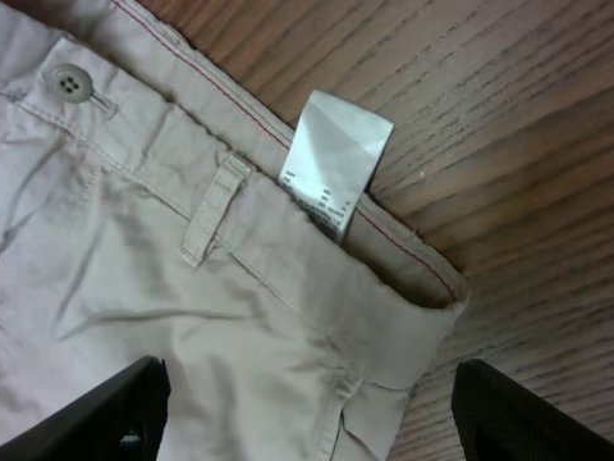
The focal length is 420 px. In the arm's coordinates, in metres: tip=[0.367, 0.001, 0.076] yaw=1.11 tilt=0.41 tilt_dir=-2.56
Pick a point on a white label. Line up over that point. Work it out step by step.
White label: at (339, 161)
Going straight down, the gripper lands at: (375, 279)
Error right in the picture ≈ -0.018 m
Error up in the picture ≈ 0.043 m
Picture right, in the arm's axes = (cos(yaw), sin(yaw)) = (cos(1.11), sin(1.11)) = (0.445, 0.896)
Picture up, in the arm's axes = (-sin(yaw), cos(yaw)) = (-0.896, 0.445)
Move = error right · picture right + error up · picture up = -0.018 · (0.445, 0.896) + 0.043 · (-0.896, 0.445) = (-0.047, 0.003) m
Goal = tip + move = (0.367, 0.001) + (-0.047, 0.003) = (0.320, 0.004) m
Length of the move = √((-0.047)² + 0.003²) = 0.047 m
Already lined up (within 0.02 m)? 0.047 ≥ 0.02, so no
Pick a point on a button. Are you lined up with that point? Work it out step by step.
Button: at (67, 83)
Going straight down, the gripper lands at: (375, 279)
Error right in the picture ≈ -0.137 m
Error up in the picture ≈ 0.075 m
Picture right, in the arm's axes = (cos(yaw), sin(yaw)) = (cos(1.11), sin(1.11)) = (0.445, 0.896)
Picture up, in the arm's axes = (-sin(yaw), cos(yaw)) = (-0.896, 0.445)
Move = error right · picture right + error up · picture up = -0.137 · (0.445, 0.896) + 0.075 · (-0.896, 0.445) = (-0.128, -0.089) m
Goal = tip + move = (0.367, 0.001) + (-0.128, -0.089) = (0.239, -0.088) m
Length of the move = √((-0.128)² + (-0.089)²) = 0.156 m
Lined up (within 0.02 m)? 0.156 ≥ 0.02, so no
